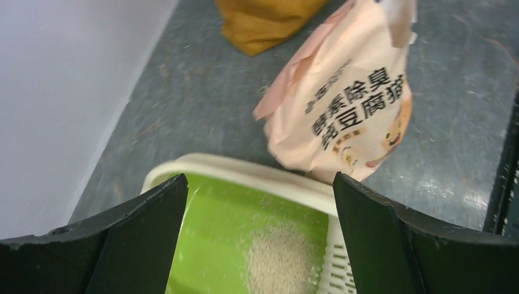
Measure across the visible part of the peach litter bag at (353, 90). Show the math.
Actual span ≈ 22.4 cm
Edge pixels: (289, 168), (415, 17)
Apparent span = √((415 − 289)² + (168 − 17)²) = 197 px
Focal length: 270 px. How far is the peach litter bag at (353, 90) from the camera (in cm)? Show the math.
Distance from the camera = focal length × actual span / apparent span = 270 × 22.4 / 197 = 30.7 cm
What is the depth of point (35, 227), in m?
0.504
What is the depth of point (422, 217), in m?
0.086
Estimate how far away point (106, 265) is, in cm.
7.2
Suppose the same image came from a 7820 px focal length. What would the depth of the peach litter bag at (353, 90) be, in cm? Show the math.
Distance from the camera = focal length × actual span / apparent span = 7820 × 22.4 / 197 = 889.2 cm
